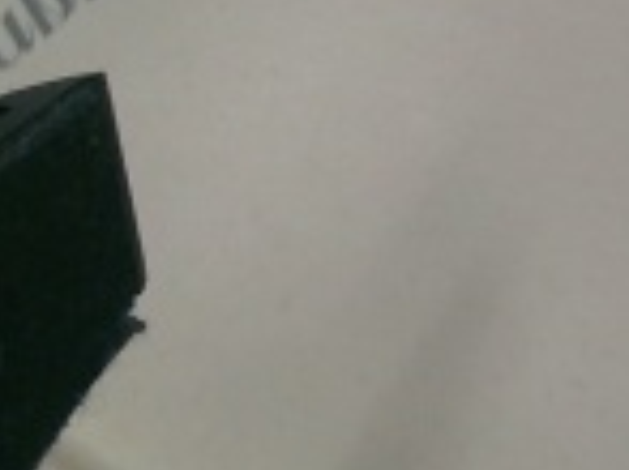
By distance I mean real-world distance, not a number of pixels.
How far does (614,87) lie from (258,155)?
85mm

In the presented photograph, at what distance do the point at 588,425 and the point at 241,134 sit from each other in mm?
96

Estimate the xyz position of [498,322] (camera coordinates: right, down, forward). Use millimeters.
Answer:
(38, 18, 189)

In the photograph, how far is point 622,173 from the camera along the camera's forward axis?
0.670 ft

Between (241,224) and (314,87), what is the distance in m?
0.037

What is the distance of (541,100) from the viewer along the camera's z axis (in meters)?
0.213

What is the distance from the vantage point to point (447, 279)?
0.193 m

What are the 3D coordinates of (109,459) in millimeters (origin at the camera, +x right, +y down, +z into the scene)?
(-35, 40, 179)

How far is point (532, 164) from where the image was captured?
205 millimetres

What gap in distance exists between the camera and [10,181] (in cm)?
7.8

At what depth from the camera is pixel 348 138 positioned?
20.8 cm

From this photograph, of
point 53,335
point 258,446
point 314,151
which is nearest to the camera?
point 53,335

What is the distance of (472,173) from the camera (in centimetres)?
20.4

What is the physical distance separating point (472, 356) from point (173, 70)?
9.2 cm

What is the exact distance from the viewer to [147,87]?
214 mm

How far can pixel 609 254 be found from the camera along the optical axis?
0.195m

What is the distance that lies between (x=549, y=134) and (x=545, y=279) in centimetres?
3.7

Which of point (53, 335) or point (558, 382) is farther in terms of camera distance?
point (558, 382)

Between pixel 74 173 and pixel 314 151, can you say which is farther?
pixel 314 151

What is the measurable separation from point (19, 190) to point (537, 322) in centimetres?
13.1

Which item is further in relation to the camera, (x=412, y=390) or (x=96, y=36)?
(x=96, y=36)

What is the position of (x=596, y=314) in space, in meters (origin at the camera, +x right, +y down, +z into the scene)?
(0.059, 0.017, 0.189)

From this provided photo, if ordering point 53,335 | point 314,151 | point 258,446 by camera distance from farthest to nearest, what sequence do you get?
1. point 314,151
2. point 258,446
3. point 53,335
